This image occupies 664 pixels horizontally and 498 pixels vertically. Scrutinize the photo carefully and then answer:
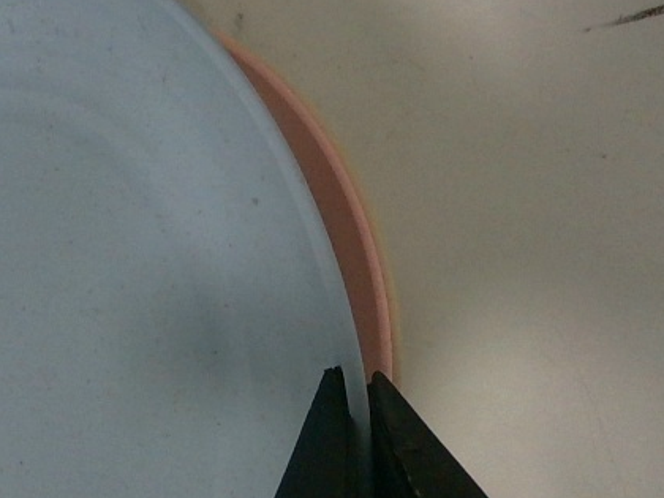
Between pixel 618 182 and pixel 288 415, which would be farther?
pixel 618 182

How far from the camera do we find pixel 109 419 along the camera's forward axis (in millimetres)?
129

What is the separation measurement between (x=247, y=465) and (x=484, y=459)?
0.081m

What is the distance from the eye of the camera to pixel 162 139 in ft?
0.411

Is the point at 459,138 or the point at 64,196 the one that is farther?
the point at 459,138

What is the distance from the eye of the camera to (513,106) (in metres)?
0.182

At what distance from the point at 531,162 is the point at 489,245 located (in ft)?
0.086

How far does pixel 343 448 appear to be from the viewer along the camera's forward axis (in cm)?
7.9

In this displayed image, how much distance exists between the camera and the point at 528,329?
0.176 meters

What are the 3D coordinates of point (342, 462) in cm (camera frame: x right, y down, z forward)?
(0.1, 2.6, 7.7)

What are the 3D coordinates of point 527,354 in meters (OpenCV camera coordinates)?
(0.052, 0.029, 0.176)

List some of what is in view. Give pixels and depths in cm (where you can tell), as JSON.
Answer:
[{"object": "blue plate", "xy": [22, 282], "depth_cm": 13.7}, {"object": "pink plate", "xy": [339, 211]}]

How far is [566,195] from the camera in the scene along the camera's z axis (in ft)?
0.581

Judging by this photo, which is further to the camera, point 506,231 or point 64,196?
point 506,231

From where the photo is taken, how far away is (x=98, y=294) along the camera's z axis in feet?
0.432

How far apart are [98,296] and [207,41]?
0.059m

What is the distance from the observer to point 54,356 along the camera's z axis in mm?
133

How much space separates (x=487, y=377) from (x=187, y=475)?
8.9cm
